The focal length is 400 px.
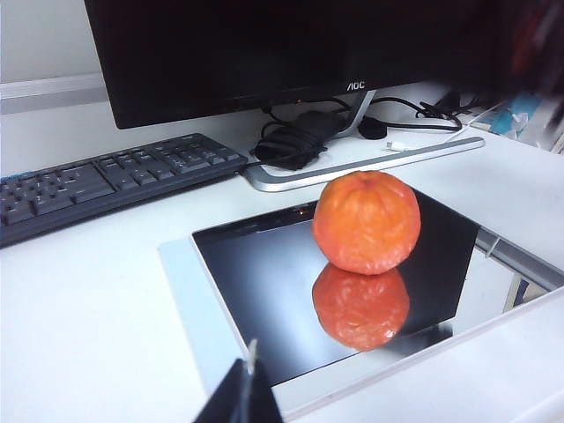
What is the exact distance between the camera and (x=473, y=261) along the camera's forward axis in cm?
31.3

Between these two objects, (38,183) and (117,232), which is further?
(38,183)

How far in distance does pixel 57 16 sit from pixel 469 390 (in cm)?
57.3

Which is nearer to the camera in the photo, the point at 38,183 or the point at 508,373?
the point at 508,373

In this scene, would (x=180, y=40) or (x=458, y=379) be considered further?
(x=180, y=40)

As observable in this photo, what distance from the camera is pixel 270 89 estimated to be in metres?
0.440

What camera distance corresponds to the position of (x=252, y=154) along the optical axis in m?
0.513

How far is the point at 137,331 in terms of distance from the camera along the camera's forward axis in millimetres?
260

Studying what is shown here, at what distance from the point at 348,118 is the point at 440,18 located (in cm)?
16.5

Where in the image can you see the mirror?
(264, 282)

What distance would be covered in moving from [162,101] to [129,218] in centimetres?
12.0

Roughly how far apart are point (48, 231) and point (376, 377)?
0.323 metres

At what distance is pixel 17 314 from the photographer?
27.9 cm

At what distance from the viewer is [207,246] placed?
0.344 meters

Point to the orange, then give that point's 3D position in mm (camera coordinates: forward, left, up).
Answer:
[367,222], at (262, -51, -7)

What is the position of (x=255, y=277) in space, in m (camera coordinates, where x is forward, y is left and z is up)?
(0.304, 0.026, -0.049)

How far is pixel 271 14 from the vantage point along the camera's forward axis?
40.2cm

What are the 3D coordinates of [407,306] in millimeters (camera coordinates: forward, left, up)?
(271, -80, -63)

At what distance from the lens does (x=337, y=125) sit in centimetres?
56.2
